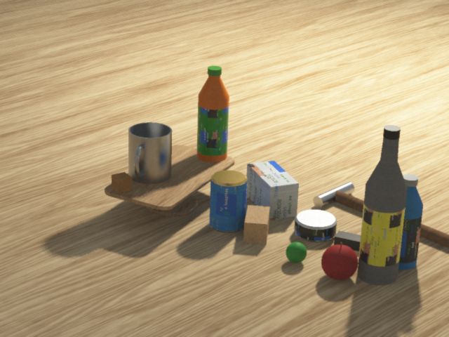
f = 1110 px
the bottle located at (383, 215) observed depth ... 2.02 metres
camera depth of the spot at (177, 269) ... 2.11 metres
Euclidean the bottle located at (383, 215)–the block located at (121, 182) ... 0.54 metres
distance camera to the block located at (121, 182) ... 2.23 metres
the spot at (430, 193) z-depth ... 2.46 metres
